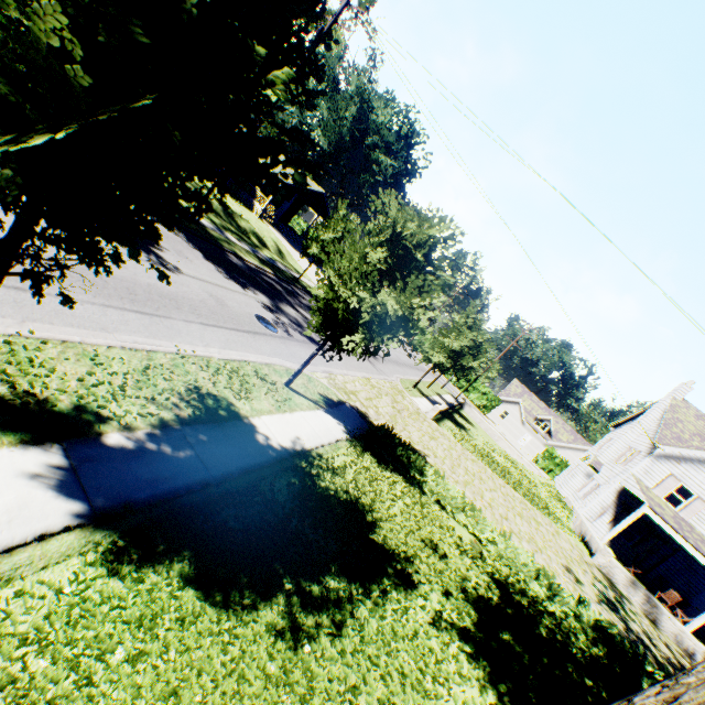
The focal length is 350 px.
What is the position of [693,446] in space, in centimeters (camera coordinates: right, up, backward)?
(2182, -603, -2256)

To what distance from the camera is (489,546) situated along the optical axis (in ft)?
33.7

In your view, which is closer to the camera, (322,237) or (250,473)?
(250,473)

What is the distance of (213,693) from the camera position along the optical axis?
11.1 feet

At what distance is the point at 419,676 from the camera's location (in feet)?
16.1

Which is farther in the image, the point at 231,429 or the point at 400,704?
the point at 231,429

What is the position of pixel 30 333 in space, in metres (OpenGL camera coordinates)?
(-4.81, 0.29, -5.26)

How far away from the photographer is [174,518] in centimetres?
468

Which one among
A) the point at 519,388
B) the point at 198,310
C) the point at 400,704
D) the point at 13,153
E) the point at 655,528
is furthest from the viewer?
the point at 519,388

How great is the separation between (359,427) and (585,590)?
10.4 meters

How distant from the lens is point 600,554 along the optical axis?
17875 millimetres

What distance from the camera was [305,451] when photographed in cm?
827

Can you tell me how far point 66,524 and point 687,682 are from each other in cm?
504

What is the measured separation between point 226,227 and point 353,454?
19.2m

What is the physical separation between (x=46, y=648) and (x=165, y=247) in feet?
39.7

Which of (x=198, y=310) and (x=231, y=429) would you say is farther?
(x=198, y=310)

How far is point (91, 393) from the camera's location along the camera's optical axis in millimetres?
5207

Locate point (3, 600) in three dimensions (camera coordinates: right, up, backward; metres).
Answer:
(-2.95, -2.10, -2.98)

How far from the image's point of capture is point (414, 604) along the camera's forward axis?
6238 mm

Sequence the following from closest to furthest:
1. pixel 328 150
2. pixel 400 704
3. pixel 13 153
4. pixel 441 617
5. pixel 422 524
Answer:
pixel 13 153
pixel 400 704
pixel 441 617
pixel 422 524
pixel 328 150

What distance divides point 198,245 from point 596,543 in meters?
25.2

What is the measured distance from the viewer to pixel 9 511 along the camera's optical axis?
3.44m

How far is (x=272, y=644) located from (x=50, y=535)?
2634 millimetres
